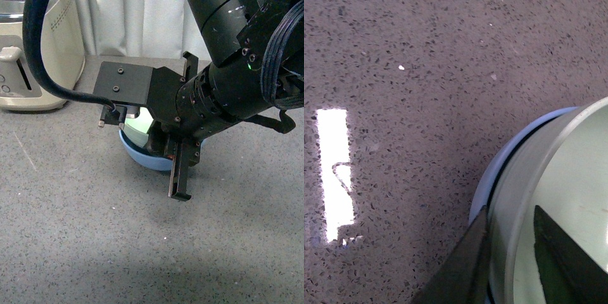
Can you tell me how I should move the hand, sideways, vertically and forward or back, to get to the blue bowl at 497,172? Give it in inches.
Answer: left 0.1, up 0.3, forward 0.7
